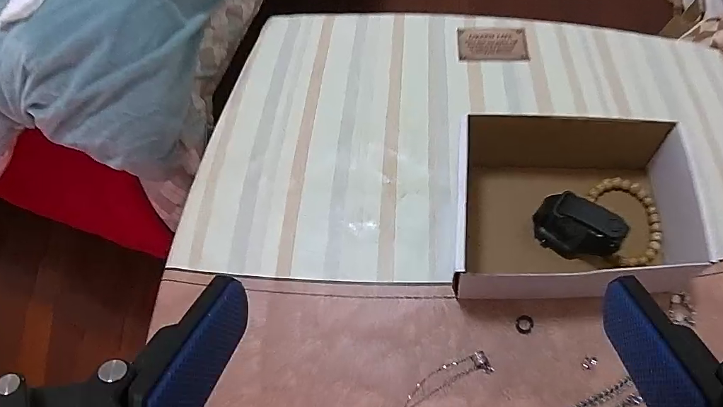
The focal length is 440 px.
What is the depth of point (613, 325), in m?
0.100
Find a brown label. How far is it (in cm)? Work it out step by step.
Pixel: (492, 44)
Edge pixels: (458, 44), (527, 44)
Size in pixels = 527 − 458 = 69 px
Physical size ≈ 7.6 cm
Depth = focal length × physical size ÷ size in pixels = 440 × 7.6 ÷ 69 = 48.5 cm
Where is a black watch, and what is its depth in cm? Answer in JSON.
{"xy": [579, 226], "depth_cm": 29.1}
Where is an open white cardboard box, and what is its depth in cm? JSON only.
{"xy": [692, 182], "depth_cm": 27.8}
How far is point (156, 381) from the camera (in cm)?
6.2
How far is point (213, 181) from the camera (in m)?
0.377
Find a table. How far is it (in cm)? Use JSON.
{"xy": [335, 132], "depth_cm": 40.1}
